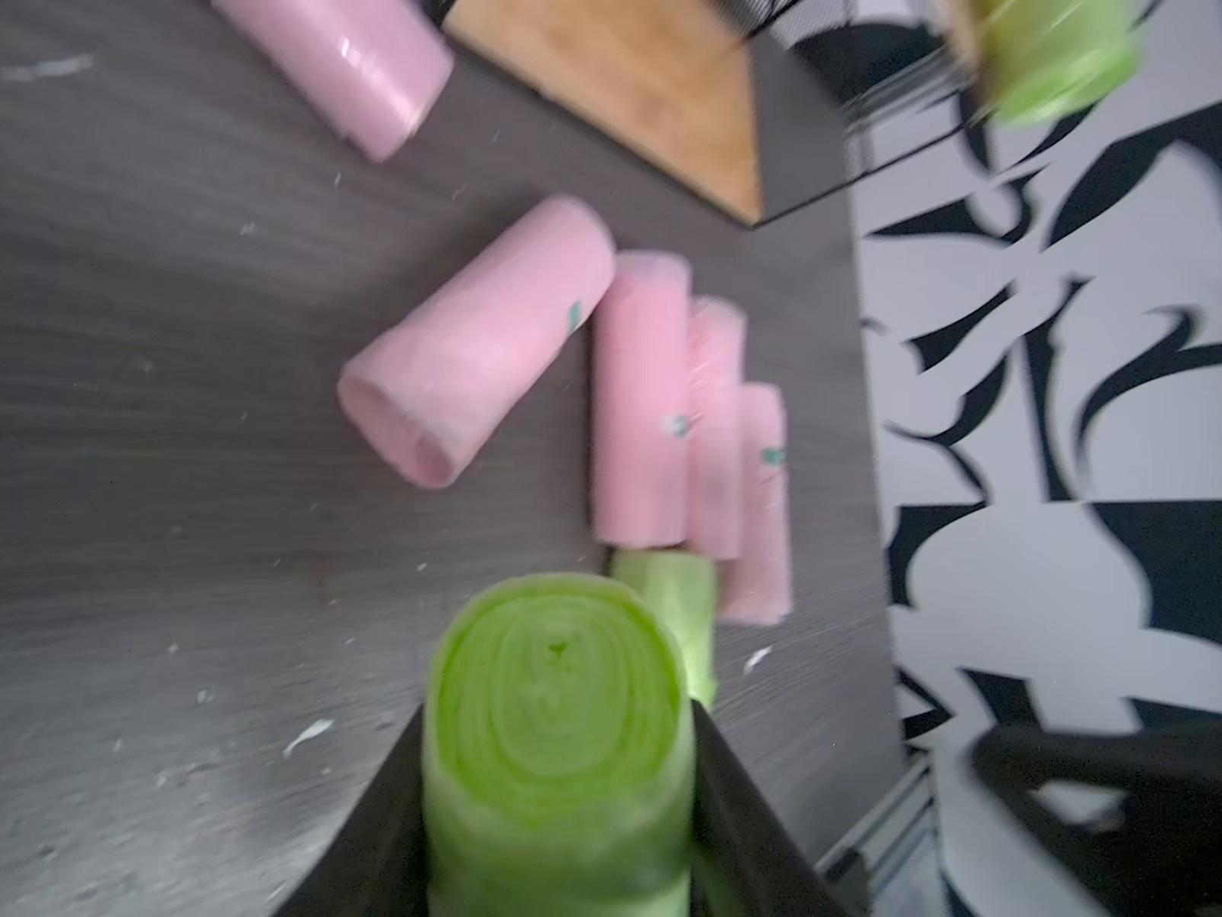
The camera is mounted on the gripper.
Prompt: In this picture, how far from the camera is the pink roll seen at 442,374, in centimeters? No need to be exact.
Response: 18 cm

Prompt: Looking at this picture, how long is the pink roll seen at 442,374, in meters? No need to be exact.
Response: 0.14 m

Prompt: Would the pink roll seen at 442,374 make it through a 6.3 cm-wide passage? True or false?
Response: True

